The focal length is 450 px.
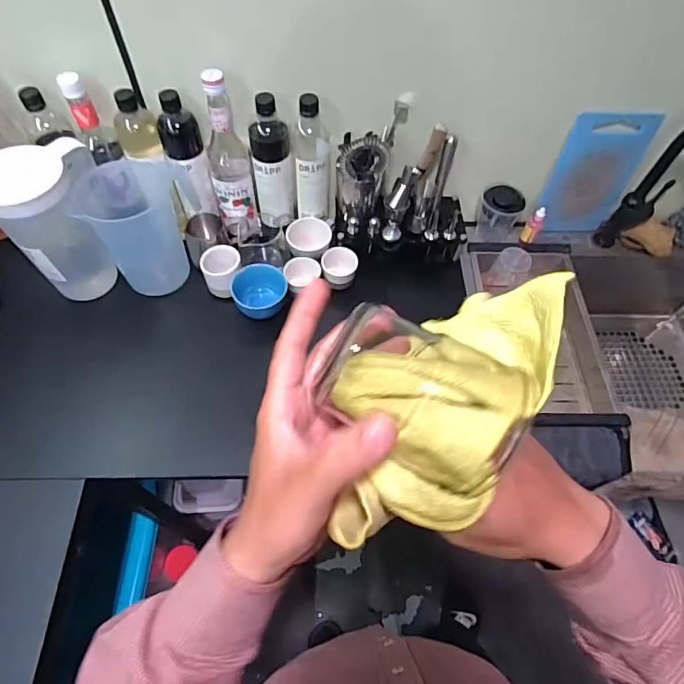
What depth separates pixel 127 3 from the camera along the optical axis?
608 mm

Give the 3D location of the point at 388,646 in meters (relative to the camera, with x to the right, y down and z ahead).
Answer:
(0.048, 0.312, 0.464)

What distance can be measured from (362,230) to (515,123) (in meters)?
0.326

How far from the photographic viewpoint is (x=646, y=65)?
706 millimetres

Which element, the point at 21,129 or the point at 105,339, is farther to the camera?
the point at 105,339

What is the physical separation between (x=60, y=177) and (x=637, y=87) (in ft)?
2.953

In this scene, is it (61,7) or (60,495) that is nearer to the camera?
(61,7)

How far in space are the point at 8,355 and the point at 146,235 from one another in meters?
0.318

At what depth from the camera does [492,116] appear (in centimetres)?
80.2

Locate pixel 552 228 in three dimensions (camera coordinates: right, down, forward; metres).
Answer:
(0.418, -0.226, 0.902)

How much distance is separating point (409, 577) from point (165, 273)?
1167mm

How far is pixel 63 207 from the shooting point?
26.37 inches

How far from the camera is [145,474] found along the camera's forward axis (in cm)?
90.2

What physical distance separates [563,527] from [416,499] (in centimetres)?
10.0

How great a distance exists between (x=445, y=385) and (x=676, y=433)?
2.156 feet

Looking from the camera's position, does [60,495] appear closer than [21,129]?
No

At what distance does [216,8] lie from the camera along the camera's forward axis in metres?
0.662

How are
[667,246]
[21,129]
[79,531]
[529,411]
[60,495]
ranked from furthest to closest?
[667,246] > [60,495] > [21,129] > [79,531] > [529,411]

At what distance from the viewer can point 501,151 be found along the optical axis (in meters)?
0.834

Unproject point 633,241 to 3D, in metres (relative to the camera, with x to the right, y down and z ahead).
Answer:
(0.575, -0.199, 0.895)

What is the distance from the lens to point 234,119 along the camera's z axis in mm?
738

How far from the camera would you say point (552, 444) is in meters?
0.698

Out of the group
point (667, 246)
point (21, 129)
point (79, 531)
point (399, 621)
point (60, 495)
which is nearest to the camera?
point (79, 531)
